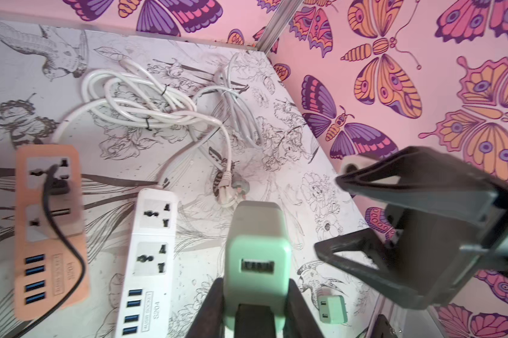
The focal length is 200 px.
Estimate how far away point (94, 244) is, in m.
0.23
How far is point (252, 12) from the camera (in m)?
0.55
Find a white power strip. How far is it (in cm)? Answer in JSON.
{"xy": [147, 286], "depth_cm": 22.1}
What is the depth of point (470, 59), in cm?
39.8
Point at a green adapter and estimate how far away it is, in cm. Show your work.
Location: (257, 255)
Opposite edges: (224, 264), (289, 268)
Apparent span = √((289 − 224)² + (268 − 264)²) = 65 px
True span ≈ 2.4 cm
Depth = focal length × true span / apparent span = 200 × 2.4 / 65 = 7.4 cm
